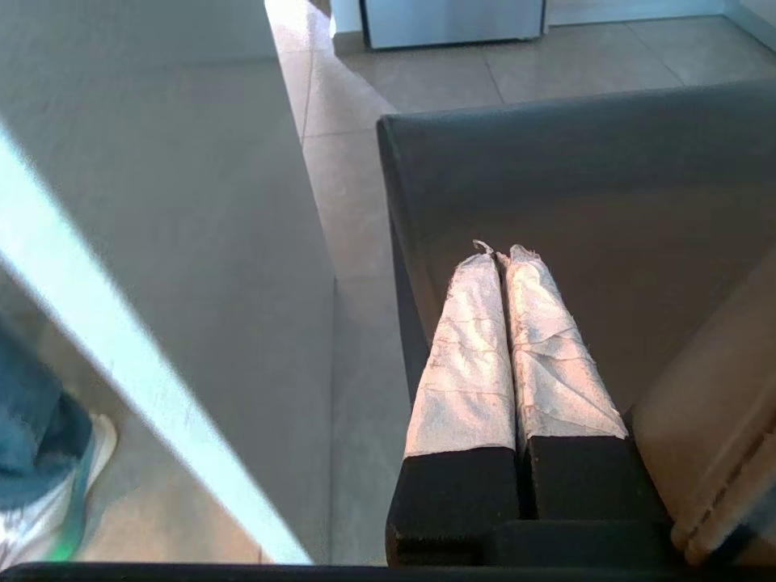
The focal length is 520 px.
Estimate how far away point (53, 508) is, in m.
0.76
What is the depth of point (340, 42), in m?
1.89
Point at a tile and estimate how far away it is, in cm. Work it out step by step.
Position in the image: (592, 59)
Edge pixels: (491, 69), (652, 53)
Apparent span = sqrt((652 - 491)**2 + (69 - 53)**2) = 162 px
True span ~ 60.6 cm
Distance from the camera = focal length * true span / apparent span = 520 * 60.6 / 162 = 194.5 cm
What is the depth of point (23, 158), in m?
0.22
